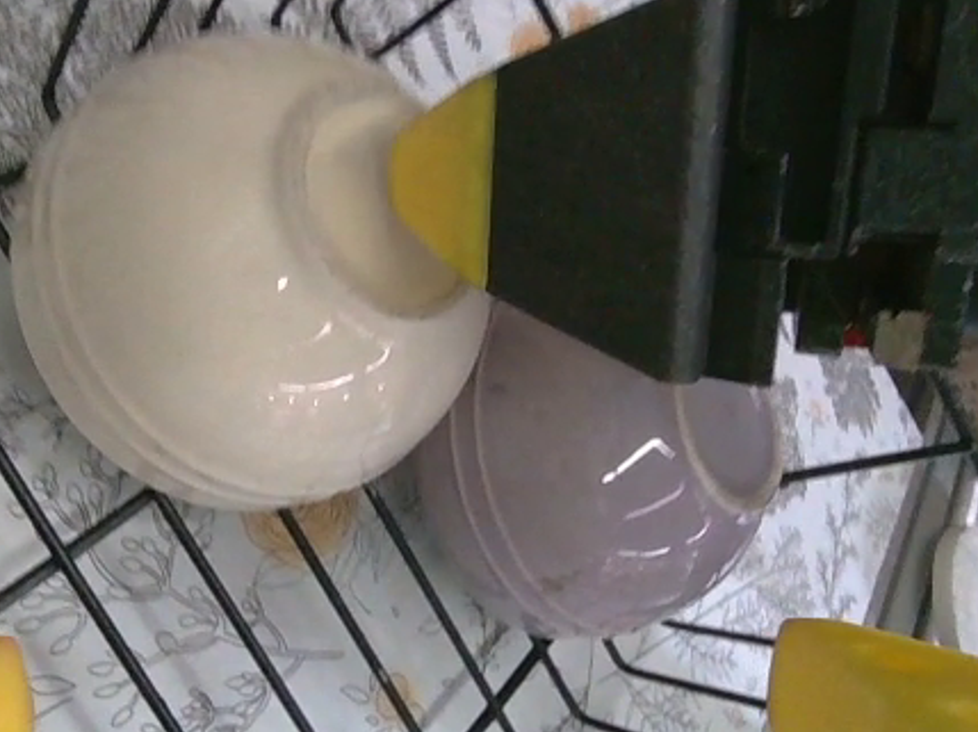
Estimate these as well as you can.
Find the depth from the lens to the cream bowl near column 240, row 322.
~163 mm
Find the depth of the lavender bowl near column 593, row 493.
~218 mm
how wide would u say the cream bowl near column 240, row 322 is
~77 mm
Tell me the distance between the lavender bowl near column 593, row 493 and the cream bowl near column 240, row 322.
~104 mm
